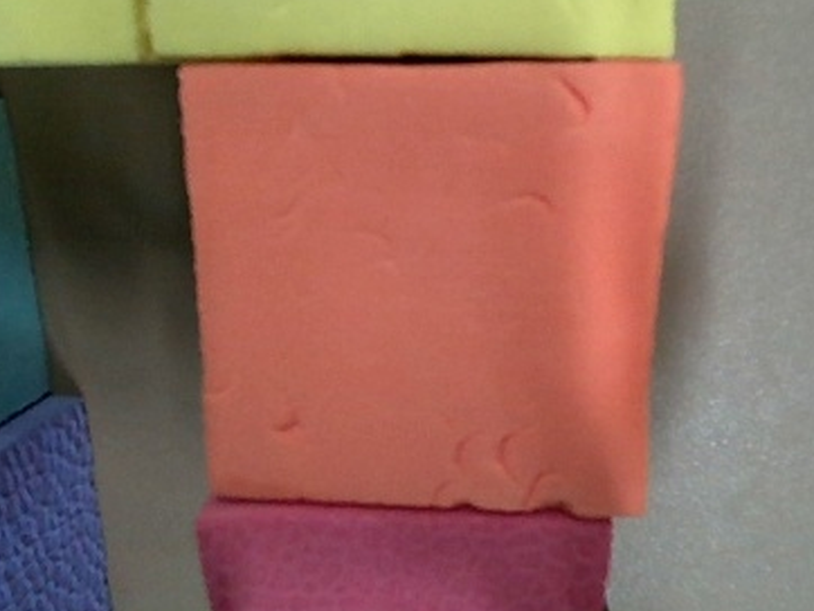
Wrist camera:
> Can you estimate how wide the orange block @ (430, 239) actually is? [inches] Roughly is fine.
2 in
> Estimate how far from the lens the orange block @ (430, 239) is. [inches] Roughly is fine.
4 in
